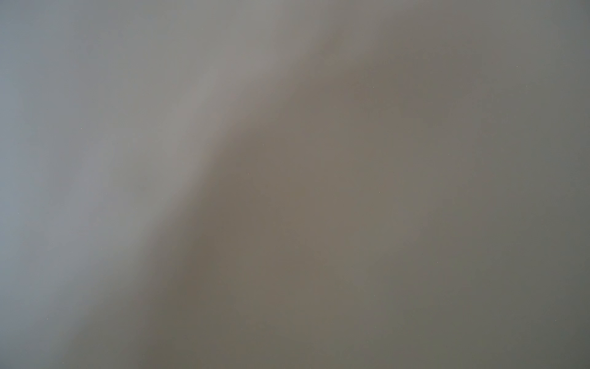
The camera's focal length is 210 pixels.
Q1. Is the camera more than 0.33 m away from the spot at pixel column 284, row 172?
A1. nope

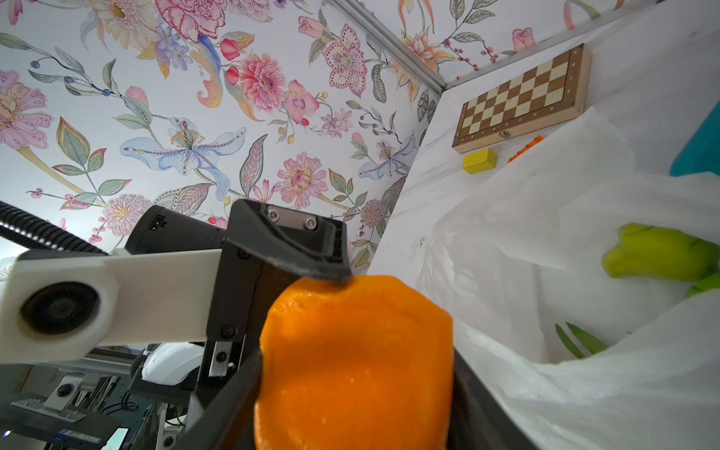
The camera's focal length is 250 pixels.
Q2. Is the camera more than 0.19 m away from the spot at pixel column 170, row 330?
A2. nope

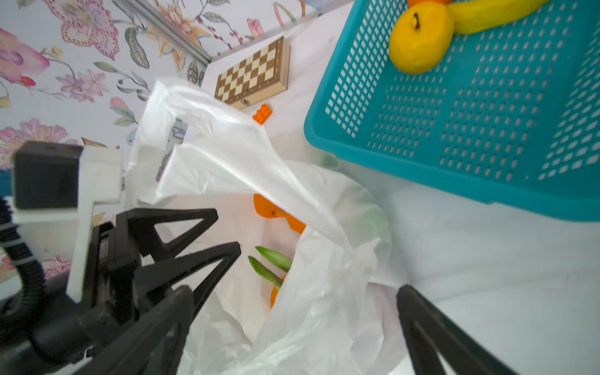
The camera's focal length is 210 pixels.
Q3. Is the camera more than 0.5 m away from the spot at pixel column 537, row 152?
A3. nope

